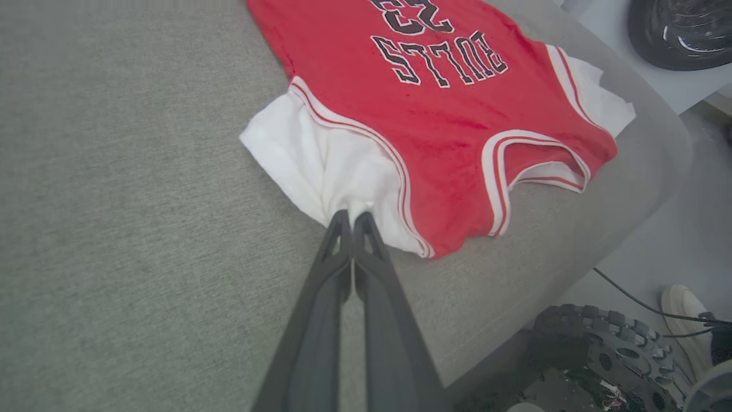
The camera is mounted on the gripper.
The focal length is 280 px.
* **more distant: the surface at x=262, y=241 or the surface at x=322, y=49:** the surface at x=322, y=49
* **the surface at x=333, y=58 distance from lens:** 248 mm
* **distant one of the surface at x=529, y=86, the surface at x=216, y=359:** the surface at x=529, y=86
* **d(the surface at x=333, y=58, the surface at x=322, y=49):** 13 mm
* **the surface at x=60, y=141 distance from lens:** 156 mm
* **camera depth of the surface at x=172, y=66:** 202 mm
* **real distance the surface at x=529, y=86 to the surface at x=172, y=66:** 344 mm
